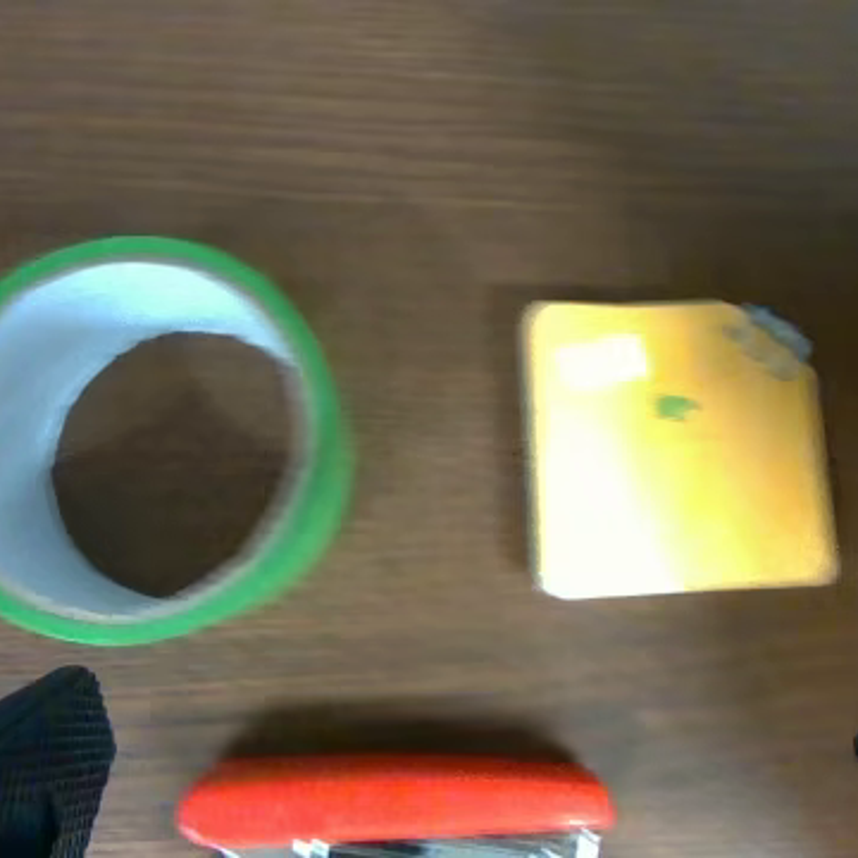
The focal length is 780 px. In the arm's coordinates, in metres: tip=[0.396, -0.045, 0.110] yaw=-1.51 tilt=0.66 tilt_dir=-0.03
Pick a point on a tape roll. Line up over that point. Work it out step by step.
Tape roll: pixel (115, 294)
Where the gripper would land: (458, 638)
Gap right in the picture ≈ -0.086 m
Gap up in the picture ≈ 0.082 m
Picture right, in the arm's axes = (cos(yaw), sin(yaw)) = (cos(-1.51), sin(-1.51)) = (0.061, -0.998)
Picture up, in the arm's axes = (-sin(yaw), cos(yaw)) = (0.998, 0.061)
Move = gap right · picture right + gap up · picture up = -0.086 · (0.061, -0.998) + 0.082 · (0.998, 0.061) = (0.077, 0.091) m
Target = tip + move = (0.396, -0.045) + (0.077, 0.091) = (0.473, 0.046) m
Length of the move = √(0.077² + 0.091²) = 0.119 m
Lined up already (within 0.02 m)? 0.119 ≥ 0.02, so no
